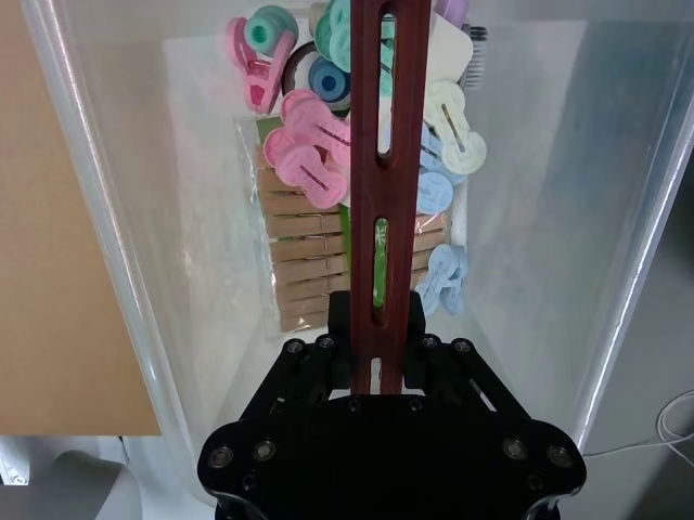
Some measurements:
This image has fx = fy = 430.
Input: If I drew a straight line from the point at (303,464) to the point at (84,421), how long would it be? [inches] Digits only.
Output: 20
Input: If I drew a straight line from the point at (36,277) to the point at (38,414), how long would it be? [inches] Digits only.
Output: 7
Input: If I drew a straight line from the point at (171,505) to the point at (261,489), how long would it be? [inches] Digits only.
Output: 33
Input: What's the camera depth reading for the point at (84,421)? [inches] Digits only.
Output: 19
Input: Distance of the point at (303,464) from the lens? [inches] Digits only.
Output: 4
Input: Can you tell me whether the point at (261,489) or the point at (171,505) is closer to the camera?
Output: point at (261,489)
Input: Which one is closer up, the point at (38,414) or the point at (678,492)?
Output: point at (38,414)
